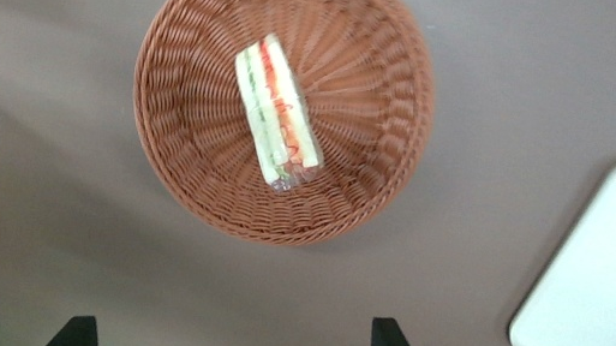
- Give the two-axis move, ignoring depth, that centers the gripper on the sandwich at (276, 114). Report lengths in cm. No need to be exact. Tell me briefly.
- Move 2 cm right and 6 cm up to align with the sandwich at (276, 114).
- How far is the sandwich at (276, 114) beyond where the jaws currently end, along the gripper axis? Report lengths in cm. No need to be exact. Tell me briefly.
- Roughly 27 cm.
